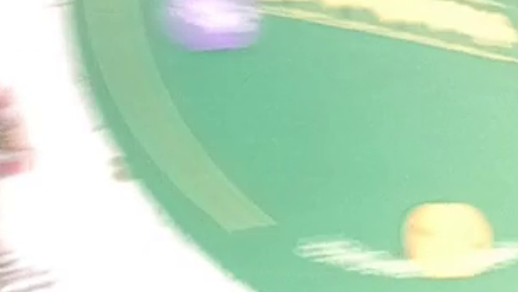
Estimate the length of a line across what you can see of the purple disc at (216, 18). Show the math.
Actual size ≈ 6.1 cm
Edges: (164, 18), (259, 18)
Apparent size = 259 - 164 = 95 px
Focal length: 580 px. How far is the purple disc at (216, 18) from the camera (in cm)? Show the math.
Distance from the camera = focal length × actual size / apparent size = 580 × 6.1 / 95 = 37.2 cm
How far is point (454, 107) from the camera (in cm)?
41.1
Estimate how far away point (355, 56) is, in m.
0.39
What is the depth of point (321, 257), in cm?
32.1
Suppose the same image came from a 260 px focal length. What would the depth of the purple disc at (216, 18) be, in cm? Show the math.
Distance from the camera = focal length × actual size / apparent size = 260 × 6.1 / 95 = 16.7 cm
